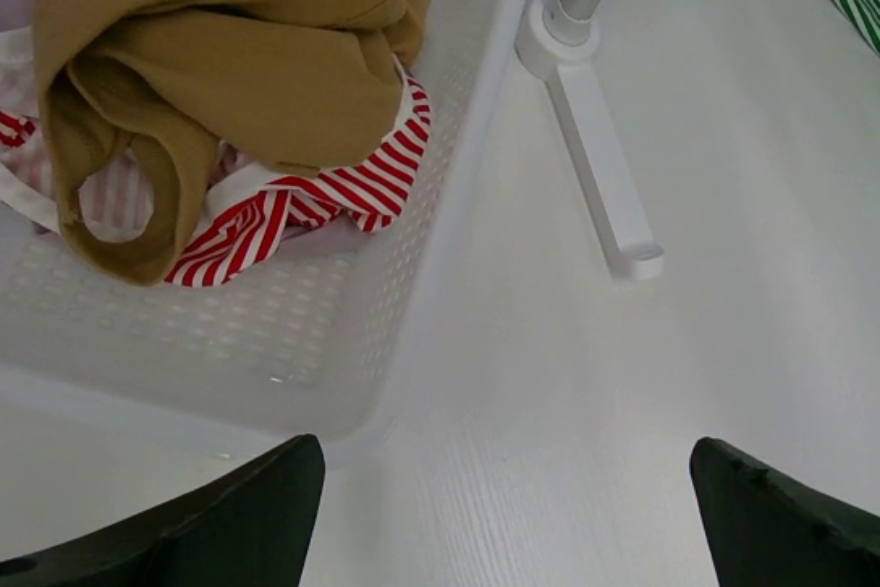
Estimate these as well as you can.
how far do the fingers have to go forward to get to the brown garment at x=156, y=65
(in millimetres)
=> roughly 180 millimetres
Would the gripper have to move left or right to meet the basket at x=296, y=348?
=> left
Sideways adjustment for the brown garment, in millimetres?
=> 150 millimetres to the left
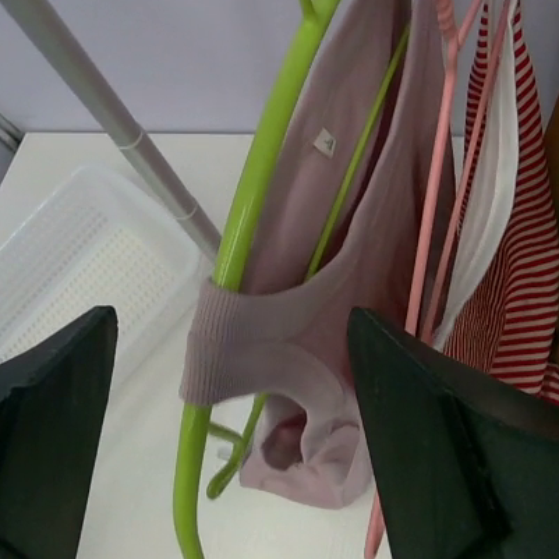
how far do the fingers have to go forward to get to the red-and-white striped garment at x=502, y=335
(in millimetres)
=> roughly 158 millimetres
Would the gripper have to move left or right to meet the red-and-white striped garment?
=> right
